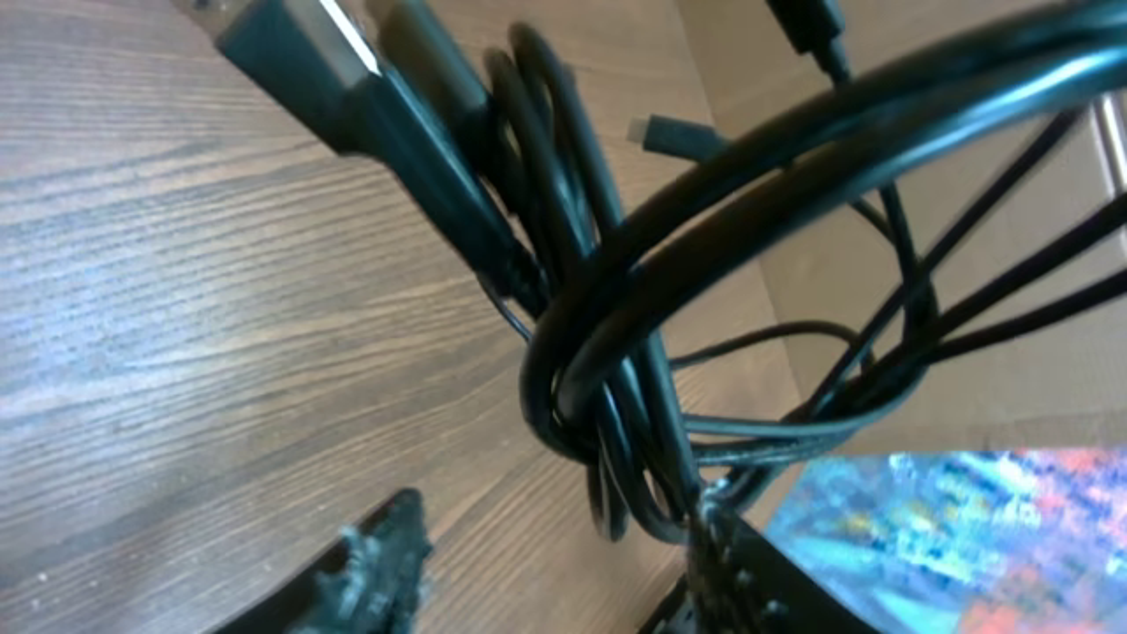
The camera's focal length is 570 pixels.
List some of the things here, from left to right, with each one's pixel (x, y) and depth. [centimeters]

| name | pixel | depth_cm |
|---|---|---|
| colorful painting | [1013, 541] | 82.1 |
| cardboard box | [1059, 386] | 73.4 |

